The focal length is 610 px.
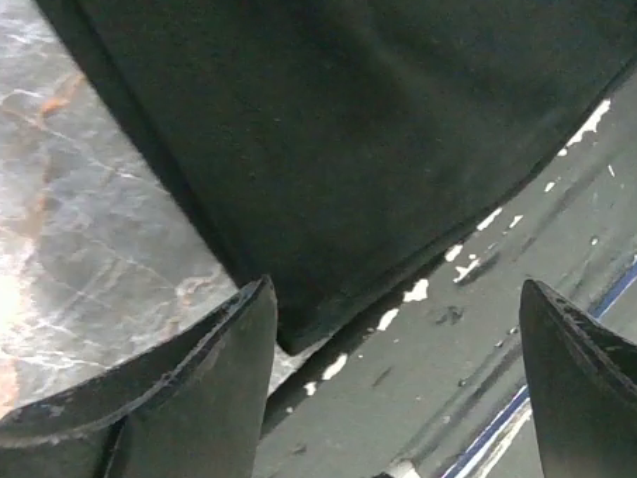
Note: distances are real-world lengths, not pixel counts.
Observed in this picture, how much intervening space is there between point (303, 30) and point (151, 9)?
37mm

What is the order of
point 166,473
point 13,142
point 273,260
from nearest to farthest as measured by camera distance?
point 166,473 → point 13,142 → point 273,260

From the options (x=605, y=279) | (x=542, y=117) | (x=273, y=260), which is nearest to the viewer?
(x=273, y=260)

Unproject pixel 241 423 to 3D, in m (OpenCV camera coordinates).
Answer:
(-0.014, 0.034, 0.117)

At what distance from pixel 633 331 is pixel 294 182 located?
143 mm

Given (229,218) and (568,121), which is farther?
(568,121)

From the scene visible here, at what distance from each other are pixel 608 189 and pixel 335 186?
0.103 meters

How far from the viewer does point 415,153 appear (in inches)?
6.88

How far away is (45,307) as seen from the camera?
0.151 metres

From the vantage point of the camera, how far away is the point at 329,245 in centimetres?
17.1

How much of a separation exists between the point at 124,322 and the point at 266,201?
0.149 ft

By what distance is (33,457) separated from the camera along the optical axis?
55mm

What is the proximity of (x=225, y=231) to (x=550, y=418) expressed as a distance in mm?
91

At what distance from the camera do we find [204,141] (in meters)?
0.155

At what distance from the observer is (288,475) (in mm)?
180

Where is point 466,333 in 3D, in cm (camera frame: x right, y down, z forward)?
(4.8, 3.1, 19.2)

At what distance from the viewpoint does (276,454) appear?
0.178 m

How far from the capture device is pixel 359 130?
0.551 ft

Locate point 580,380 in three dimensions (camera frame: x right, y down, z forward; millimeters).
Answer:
(42, 23, 93)

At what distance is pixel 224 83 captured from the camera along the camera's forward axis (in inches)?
6.07

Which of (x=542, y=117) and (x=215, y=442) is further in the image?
(x=542, y=117)

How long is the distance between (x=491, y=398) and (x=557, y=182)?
0.076 metres

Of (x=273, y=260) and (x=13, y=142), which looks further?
(x=273, y=260)
